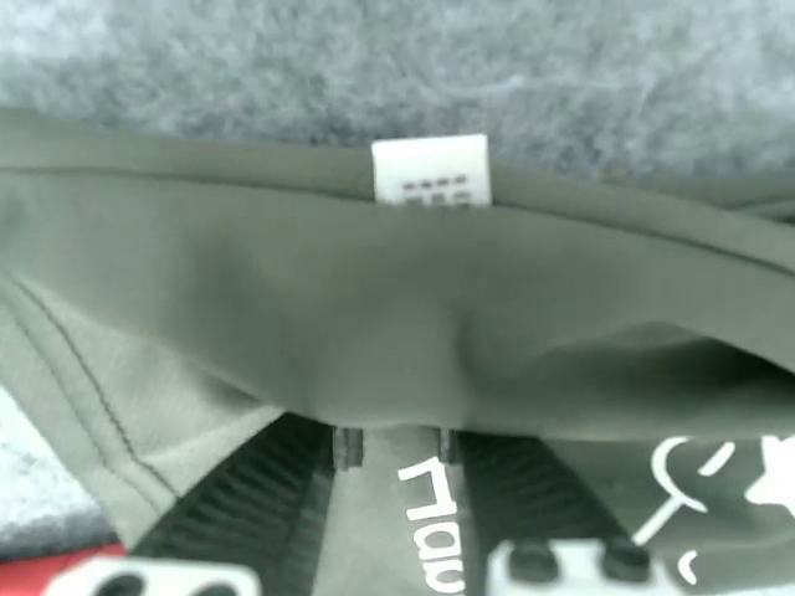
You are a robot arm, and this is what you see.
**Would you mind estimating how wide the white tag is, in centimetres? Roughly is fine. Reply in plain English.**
roughly 1 centimeter

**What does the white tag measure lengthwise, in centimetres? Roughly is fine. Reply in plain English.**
Roughly 2 centimeters.

